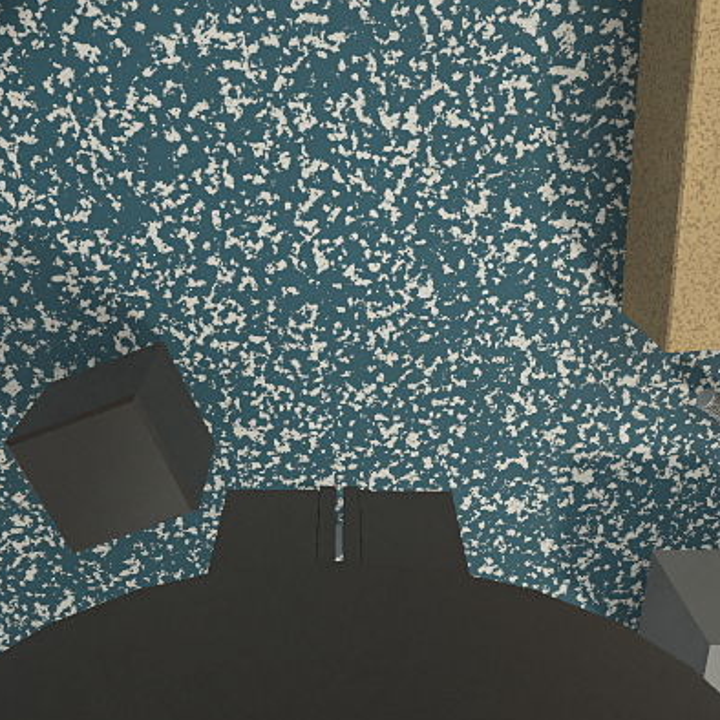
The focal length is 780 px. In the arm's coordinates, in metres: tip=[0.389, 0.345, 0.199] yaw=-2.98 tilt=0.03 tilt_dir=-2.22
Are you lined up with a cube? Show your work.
Cube: pixel (114, 448)
Where the gripper would land: (331, 249)
Gap right in the picture ≈ -0.063 m
Gap up in the picture ≈ -0.049 m
Picture right, in the arm's axes = (cos(yaw), sin(yaw)) = (cos(-2.98), sin(-2.98)) = (-0.987, -0.161)
Picture up, in the arm's axes = (-sin(yaw), cos(yaw)) = (0.161, -0.987)
Move = gap right · picture right + gap up · picture up = -0.063 · (-0.987, -0.161) + (-0.049) · (0.161, -0.987) = (0.054, 0.059) m
New position = tip + move = (0.389, 0.345) + (0.054, 0.059) = (0.443, 0.404) m
Distance to move = √(0.054² + 0.059²) = 0.080 m
Lined up (within 0.02 m)? 0.080 ≥ 0.02, so no
